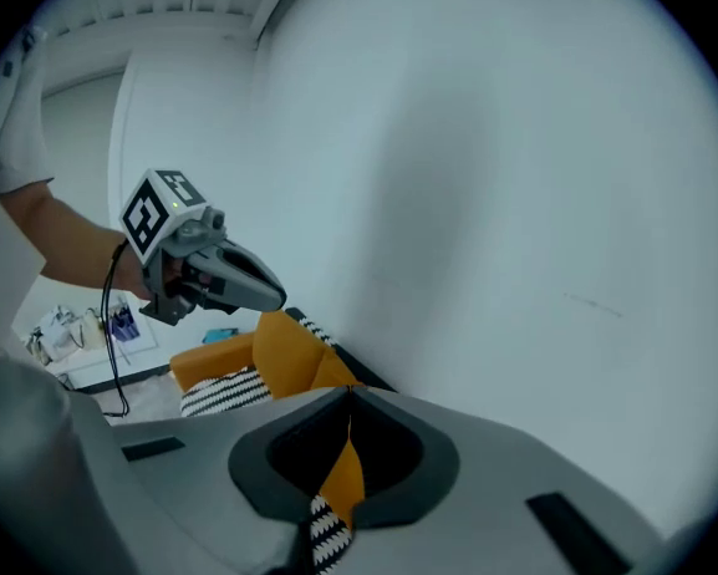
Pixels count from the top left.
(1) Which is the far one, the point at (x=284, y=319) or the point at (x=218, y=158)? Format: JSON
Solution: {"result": "point at (x=218, y=158)"}
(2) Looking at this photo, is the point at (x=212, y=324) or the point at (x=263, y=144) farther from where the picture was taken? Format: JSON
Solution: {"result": "point at (x=212, y=324)"}
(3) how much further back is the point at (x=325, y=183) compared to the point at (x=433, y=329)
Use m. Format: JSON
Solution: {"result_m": 0.192}
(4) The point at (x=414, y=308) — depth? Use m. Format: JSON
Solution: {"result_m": 0.411}
